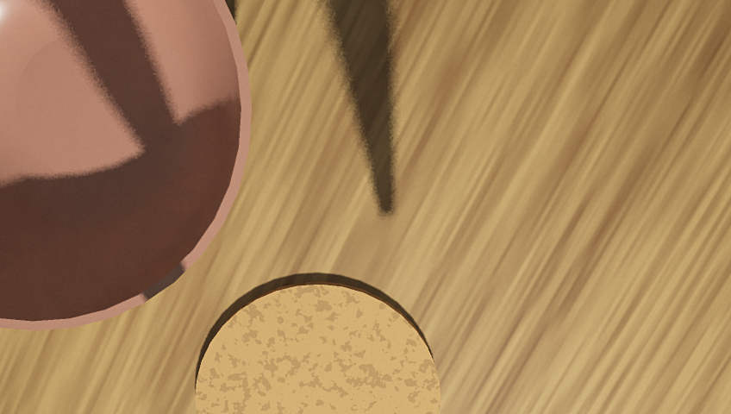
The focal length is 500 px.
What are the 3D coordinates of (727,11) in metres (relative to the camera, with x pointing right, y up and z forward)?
(0.135, 0.072, 0.185)

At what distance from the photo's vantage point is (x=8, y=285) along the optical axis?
0.163m

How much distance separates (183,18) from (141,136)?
47 millimetres

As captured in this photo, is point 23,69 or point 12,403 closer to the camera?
point 23,69

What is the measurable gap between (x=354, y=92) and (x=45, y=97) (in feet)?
0.372

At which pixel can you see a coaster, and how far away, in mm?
(318, 357), 199 mm

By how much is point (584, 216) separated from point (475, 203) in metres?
0.043

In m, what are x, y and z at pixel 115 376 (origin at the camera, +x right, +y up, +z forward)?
(-0.102, -0.069, 0.203)

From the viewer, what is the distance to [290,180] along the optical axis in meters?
0.192

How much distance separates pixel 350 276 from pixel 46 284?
0.346 feet

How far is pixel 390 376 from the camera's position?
20.1 cm

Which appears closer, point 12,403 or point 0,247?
point 0,247

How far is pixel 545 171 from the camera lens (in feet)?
0.633

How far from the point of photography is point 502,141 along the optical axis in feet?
0.627

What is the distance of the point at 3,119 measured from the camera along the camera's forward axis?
18.3cm

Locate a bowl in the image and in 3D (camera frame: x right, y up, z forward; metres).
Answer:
(113,151), at (-0.094, 0.021, 0.186)

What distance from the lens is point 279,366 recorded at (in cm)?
19.9

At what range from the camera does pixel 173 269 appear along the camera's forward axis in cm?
15.0

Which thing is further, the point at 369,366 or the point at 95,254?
the point at 369,366
